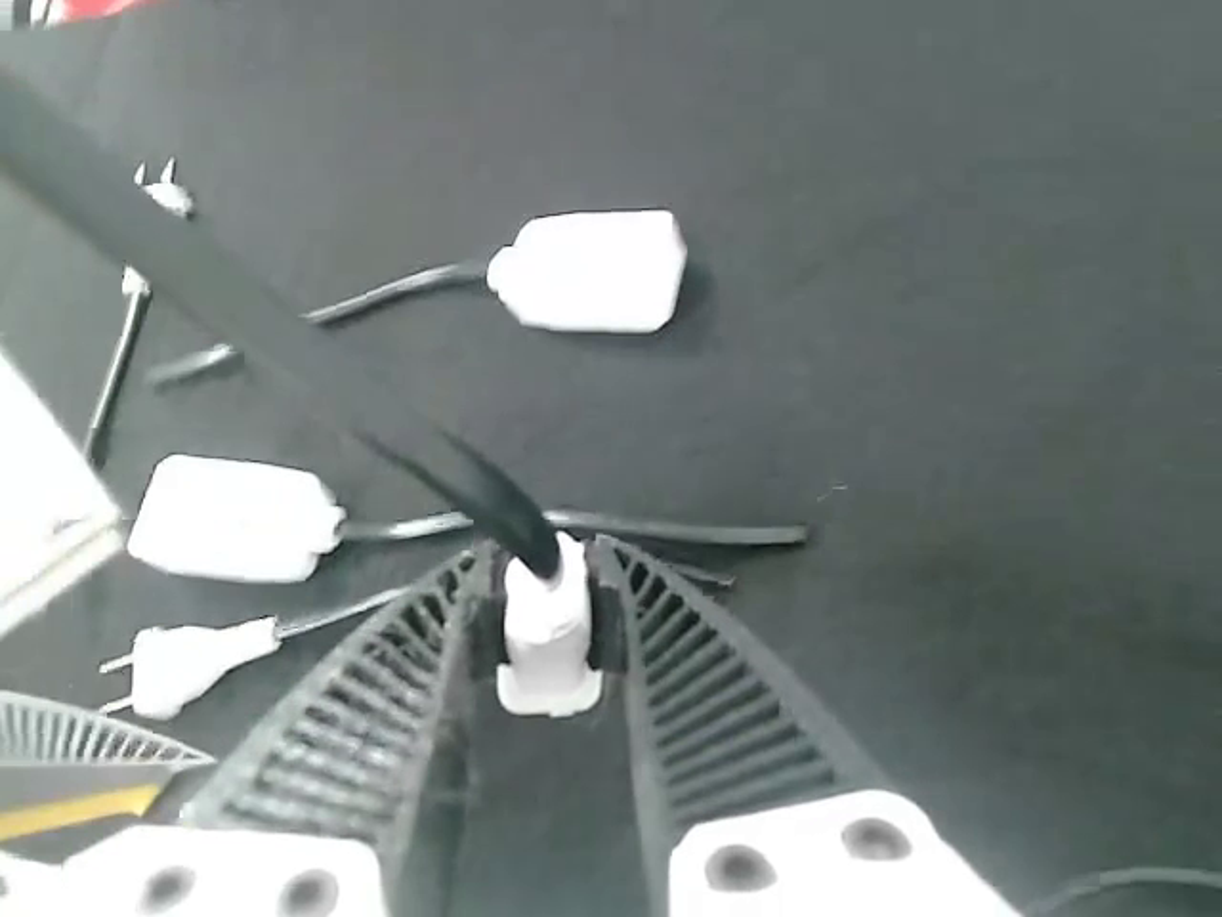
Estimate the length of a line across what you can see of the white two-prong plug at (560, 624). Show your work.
Actual span: about 1.2 cm
Edges: (505, 624), (592, 624)
Span in pixels = 592 - 505 = 87 px
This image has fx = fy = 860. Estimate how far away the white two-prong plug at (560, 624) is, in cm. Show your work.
Distance = focal length * actual span / span in pixels = 860 * 1.2 / 87 = 11.9 cm
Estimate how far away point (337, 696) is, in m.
0.096
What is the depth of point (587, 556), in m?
0.123
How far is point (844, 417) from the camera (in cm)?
23.4
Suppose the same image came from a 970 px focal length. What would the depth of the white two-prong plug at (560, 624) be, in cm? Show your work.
Distance = focal length * actual span / span in pixels = 970 * 1.2 / 87 = 13.4 cm
